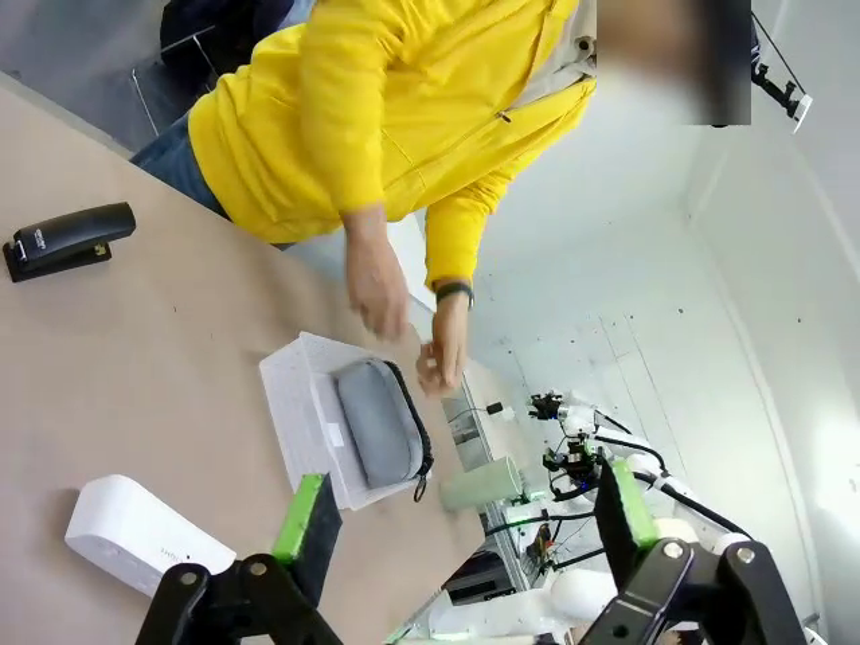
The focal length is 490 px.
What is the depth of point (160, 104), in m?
1.51
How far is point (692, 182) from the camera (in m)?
2.96
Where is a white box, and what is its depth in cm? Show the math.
Location: (312, 429)
Edges: (301, 332), (362, 507)
Size in the image = √((362 − 301)² + (507 − 332)²) = 185 px
Actual size ≈ 21.4 cm
Depth = focal length × actual size / size in the image = 490 × 21.4 / 185 = 56.7 cm
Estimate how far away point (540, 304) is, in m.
3.69
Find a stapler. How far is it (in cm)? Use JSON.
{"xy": [63, 242], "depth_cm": 29.7}
